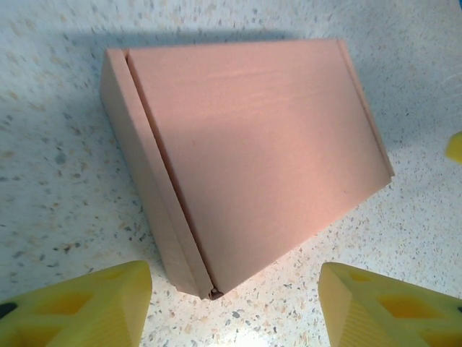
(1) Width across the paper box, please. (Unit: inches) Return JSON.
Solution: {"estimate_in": 4.0}
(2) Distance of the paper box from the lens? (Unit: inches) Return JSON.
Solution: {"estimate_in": 4.9}
